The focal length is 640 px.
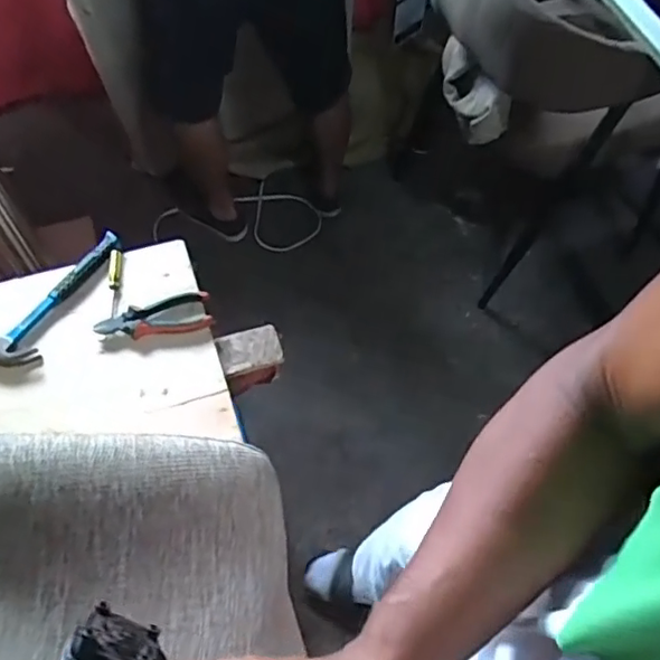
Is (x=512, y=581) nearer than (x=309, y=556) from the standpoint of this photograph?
Yes

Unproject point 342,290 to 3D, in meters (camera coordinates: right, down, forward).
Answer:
(0.031, -0.097, 1.571)

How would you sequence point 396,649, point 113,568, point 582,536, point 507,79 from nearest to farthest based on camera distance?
1. point 396,649
2. point 582,536
3. point 113,568
4. point 507,79

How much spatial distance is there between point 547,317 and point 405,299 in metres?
0.376

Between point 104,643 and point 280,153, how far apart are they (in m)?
1.537

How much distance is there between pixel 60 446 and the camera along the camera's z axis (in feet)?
2.221

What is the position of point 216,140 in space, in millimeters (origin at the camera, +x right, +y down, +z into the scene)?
(-283, -472, 1599)

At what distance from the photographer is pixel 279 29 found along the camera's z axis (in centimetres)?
133.3

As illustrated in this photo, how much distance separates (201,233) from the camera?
1.766 m

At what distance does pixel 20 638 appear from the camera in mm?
626

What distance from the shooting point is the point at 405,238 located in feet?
5.282

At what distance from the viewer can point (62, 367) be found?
0.947 m

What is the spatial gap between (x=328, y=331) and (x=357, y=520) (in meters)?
0.445

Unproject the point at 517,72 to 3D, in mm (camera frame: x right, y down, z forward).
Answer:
(342, -471, 1173)

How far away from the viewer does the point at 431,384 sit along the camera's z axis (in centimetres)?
153.5

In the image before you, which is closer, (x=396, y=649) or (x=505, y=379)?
(x=396, y=649)

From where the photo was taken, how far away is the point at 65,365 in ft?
3.114

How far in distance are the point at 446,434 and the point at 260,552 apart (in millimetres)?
837

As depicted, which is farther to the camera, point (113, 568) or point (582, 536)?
point (113, 568)

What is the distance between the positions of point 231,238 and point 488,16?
0.880m

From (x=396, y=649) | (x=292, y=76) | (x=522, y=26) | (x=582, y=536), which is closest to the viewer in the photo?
(x=396, y=649)

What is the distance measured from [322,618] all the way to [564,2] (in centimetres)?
145.3

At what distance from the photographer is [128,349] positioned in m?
0.966
